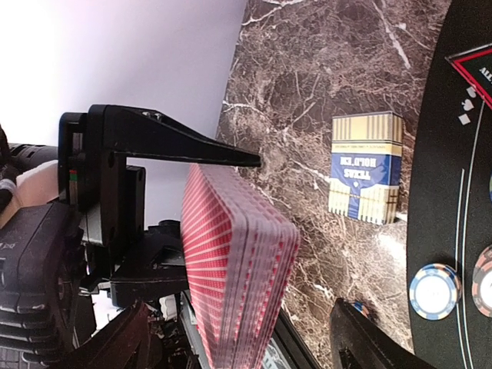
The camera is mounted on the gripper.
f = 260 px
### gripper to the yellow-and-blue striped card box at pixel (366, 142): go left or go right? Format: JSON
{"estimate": "right"}

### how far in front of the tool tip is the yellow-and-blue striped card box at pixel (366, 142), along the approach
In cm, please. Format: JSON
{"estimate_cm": 13.2}

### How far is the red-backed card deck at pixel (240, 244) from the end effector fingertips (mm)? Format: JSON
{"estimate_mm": 48}

